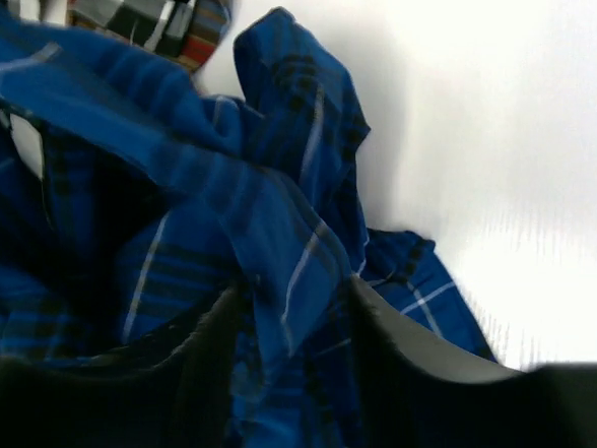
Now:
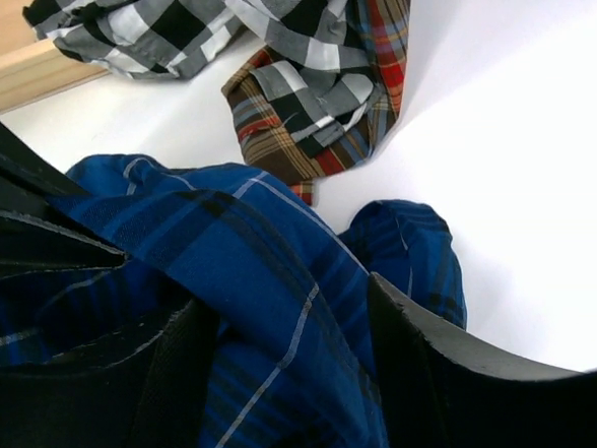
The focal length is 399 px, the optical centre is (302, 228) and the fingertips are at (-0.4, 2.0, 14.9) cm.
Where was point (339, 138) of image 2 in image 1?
[192, 18]
